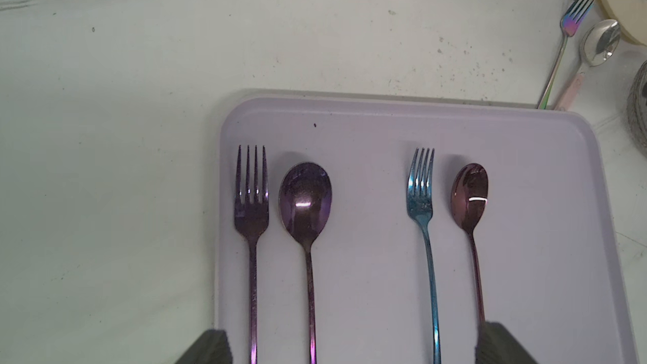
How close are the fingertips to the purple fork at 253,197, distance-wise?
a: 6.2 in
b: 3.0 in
a: 6.2 in
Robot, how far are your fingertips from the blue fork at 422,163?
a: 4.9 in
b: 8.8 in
b: 8.8 in
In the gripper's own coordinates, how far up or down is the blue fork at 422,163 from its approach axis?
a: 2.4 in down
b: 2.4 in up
a: 2.4 in down
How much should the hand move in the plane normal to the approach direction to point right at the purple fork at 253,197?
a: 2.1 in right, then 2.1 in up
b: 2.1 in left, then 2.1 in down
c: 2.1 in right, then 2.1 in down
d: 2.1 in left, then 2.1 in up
b: 2.1 in left, then 2.1 in down
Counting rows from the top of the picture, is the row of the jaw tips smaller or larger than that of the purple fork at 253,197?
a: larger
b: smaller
a: larger
